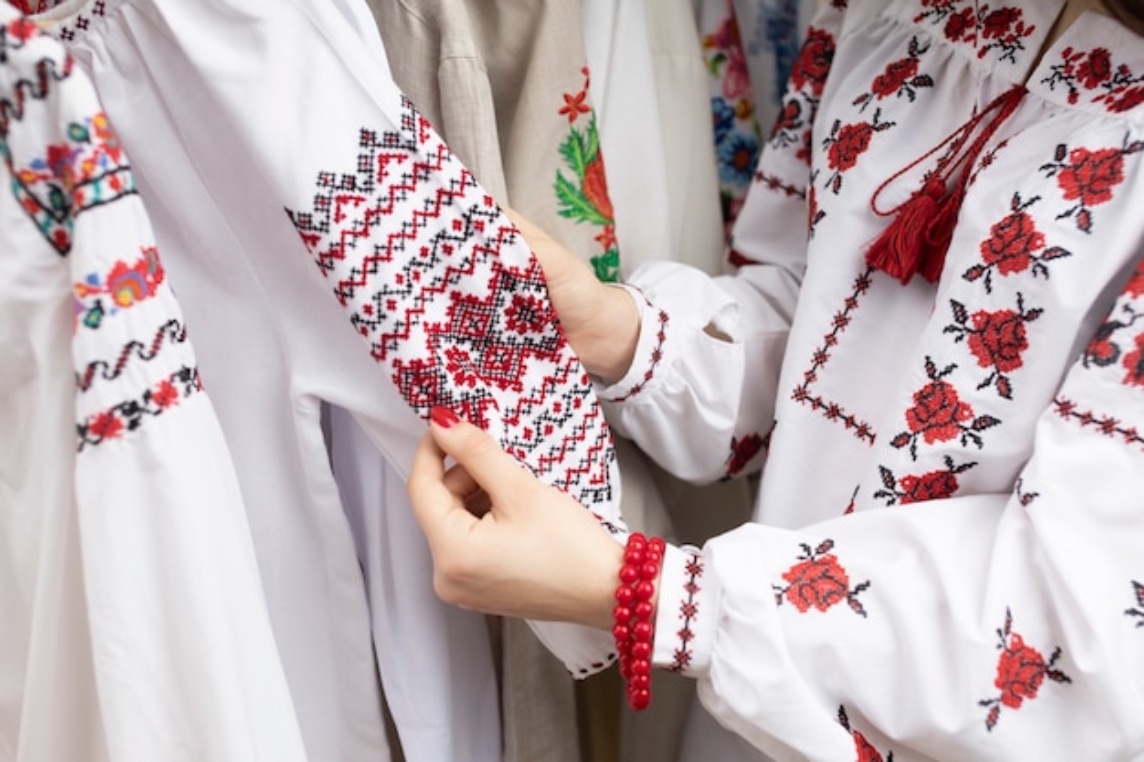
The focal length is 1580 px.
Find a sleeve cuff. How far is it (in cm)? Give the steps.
Pixel: (686, 613)
Opposite edges: (684, 673), (686, 547)
Apparent size = sqrt((686 - 684)**2 + (673 - 547)**2) = 126 px
Actual size ~ 6.0 cm
Depth = focal length * actual size / apparent size = 1580 * 6.0 / 126 = 75.2 cm
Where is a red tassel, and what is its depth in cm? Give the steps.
Pixel: (932, 200)
Opposite edges: (889, 275), (1015, 86)
Apparent size = sqrt((1015 - 889)**2 + (275 - 86)**2) = 227 px
Actual size ~ 11.6 cm
Depth = focal length * actual size / apparent size = 1580 * 11.6 / 227 = 80.7 cm
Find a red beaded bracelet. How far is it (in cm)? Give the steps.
Pixel: (636, 614)
Opposite edges: (633, 708), (640, 534)
Apparent size = sqrt((640 - 633)**2 + (708 - 534)**2) = 174 px
Actual size ~ 8.3 cm
Depth = focal length * actual size / apparent size = 1580 * 8.3 / 174 = 75.4 cm
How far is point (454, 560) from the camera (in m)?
0.737
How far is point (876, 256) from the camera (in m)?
0.824
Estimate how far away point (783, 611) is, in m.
0.748
